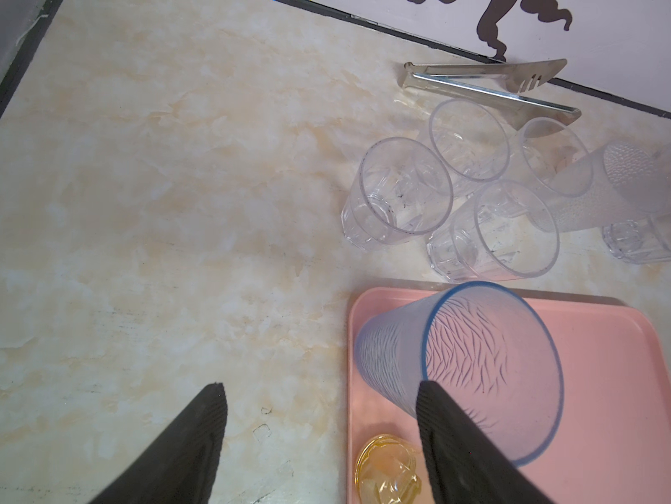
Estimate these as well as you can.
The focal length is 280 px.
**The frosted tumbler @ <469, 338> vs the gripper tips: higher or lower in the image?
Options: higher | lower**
higher

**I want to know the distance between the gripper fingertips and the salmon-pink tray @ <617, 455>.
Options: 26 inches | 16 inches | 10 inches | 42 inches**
16 inches

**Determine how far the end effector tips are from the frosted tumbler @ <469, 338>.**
6 inches

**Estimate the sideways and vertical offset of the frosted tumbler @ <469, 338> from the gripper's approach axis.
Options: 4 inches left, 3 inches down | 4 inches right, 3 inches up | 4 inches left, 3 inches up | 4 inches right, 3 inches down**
4 inches right, 3 inches down

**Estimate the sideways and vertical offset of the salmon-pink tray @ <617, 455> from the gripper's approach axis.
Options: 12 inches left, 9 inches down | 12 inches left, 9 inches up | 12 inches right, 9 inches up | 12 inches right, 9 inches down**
12 inches right, 9 inches down

